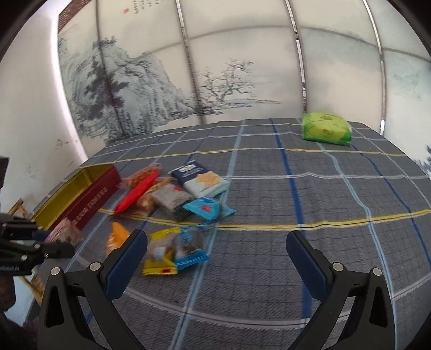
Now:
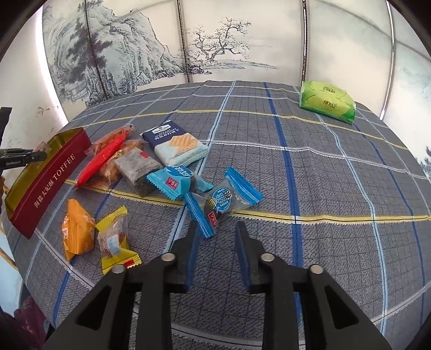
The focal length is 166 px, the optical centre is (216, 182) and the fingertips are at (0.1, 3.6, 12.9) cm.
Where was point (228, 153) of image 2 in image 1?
[245, 185]
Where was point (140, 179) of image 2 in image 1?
[177, 207]
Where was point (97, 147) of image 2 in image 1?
[130, 183]
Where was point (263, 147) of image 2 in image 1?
[273, 178]
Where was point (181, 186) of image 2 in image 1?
[215, 210]
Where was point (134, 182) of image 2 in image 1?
[173, 210]
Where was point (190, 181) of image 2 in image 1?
[219, 207]
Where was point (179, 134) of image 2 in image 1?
[203, 172]
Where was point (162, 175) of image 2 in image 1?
[197, 204]
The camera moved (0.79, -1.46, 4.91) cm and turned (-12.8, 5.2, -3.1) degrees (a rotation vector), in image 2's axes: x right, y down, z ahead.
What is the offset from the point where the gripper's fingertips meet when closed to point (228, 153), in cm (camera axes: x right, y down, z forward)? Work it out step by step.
Same point in image 1: (245, 185)
Lens distortion: small
Corrected for the turn = (245, 185) rotated by (12.8, -5.2, 3.1) degrees = (231, 149)
Shift in y = 149 - 153 = -4 px, too small to triangulate
Depth by eye ≈ 20.8 cm
Right of the camera = (x - centre x) × depth / focal length = (228 - 216) × 20.8 / 166 = 1.5 cm
Down from the camera = (y - centre y) × depth / focal length = (153 - 182) × 20.8 / 166 = -3.6 cm
Offset = (right, down, depth) - fingertips = (1.5, -3.6, 20.8) - (0.1, 3.6, 12.9) = (1.4, -7.2, 7.9) cm
Between the fingers? no
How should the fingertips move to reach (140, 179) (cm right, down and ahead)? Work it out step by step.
Same point in image 1: (177, 207)
Lens distortion: too large to triangulate
Depth by eye ≈ 15.5 cm
Right of the camera ≈ -7.6 cm
Down from the camera ≈ -0.3 cm
Offset = (right, down, depth) - fingertips = (-7.6, -0.3, 15.5) - (0.1, 3.6, 12.9) = (-7.7, -3.9, 2.6) cm
Between the fingers? no
